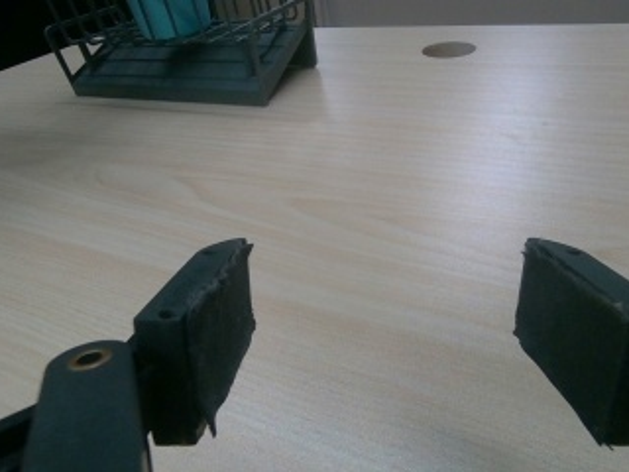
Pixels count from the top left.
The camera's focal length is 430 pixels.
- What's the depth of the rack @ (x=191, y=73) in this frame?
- approx. 37.8 centimetres
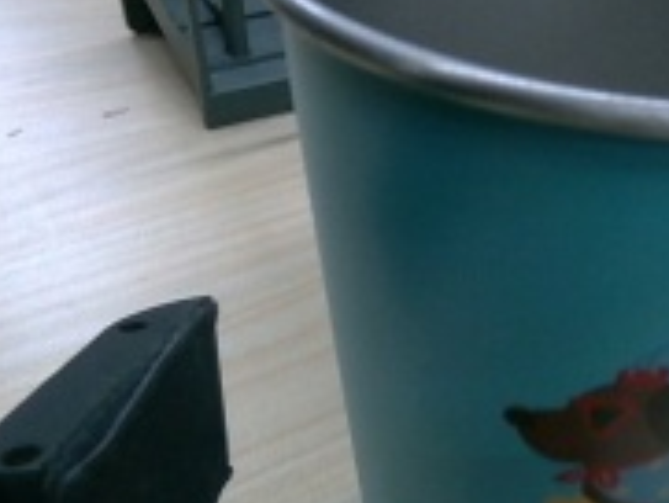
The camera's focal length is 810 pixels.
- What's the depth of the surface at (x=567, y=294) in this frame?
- approx. 7.7 centimetres
